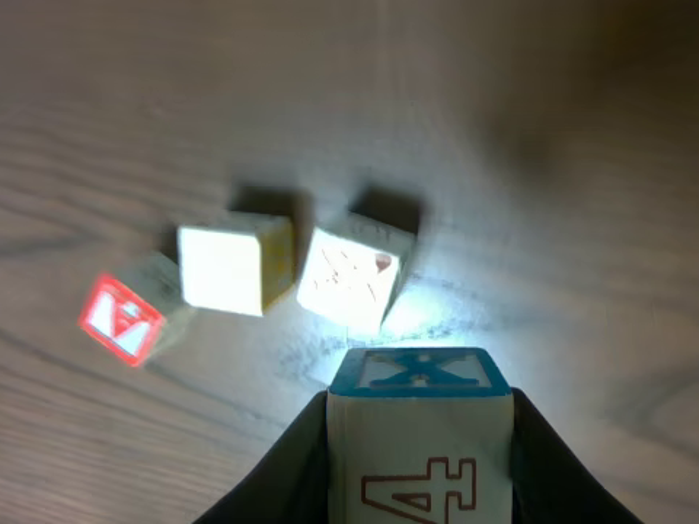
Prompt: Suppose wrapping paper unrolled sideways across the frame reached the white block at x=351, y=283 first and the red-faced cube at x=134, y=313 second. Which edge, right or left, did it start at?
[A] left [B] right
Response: B

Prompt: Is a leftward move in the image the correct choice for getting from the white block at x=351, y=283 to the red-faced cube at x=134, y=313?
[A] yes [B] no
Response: A

